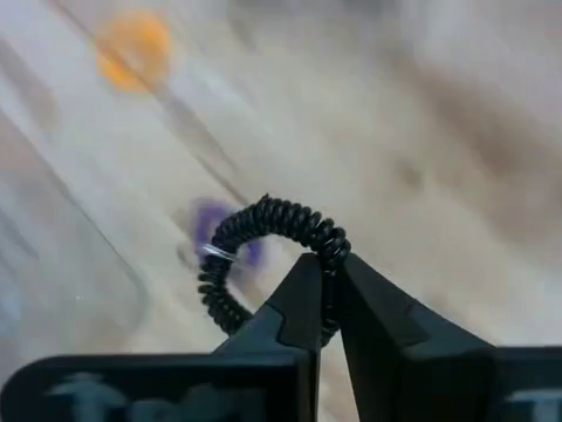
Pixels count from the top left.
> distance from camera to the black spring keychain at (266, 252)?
Approximately 9.6 inches.
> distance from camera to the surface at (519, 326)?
Approximately 7.7 inches.
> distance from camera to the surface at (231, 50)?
Approximately 10.0 inches.
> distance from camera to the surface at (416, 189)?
Approximately 8.4 inches.
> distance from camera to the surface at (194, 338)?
Approximately 10.3 inches.
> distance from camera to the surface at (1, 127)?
Approximately 12.8 inches.
